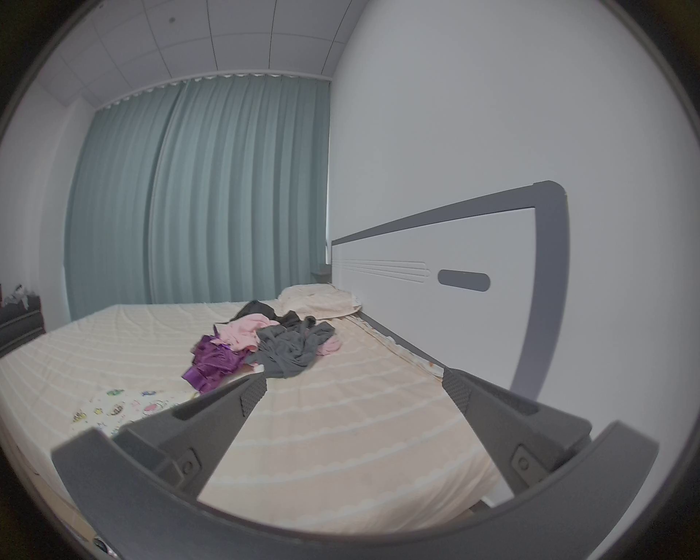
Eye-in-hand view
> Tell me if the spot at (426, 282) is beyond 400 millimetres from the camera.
Yep
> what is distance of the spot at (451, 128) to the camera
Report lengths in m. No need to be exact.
Its depth is about 0.38 metres.
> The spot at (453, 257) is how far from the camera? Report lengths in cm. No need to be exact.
About 43 centimetres.
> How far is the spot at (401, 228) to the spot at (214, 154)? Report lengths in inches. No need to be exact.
I get 75 inches.
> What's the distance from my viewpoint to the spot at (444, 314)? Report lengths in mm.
Around 469 millimetres.
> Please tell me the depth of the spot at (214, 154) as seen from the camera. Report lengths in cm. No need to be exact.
Roughly 134 centimetres.
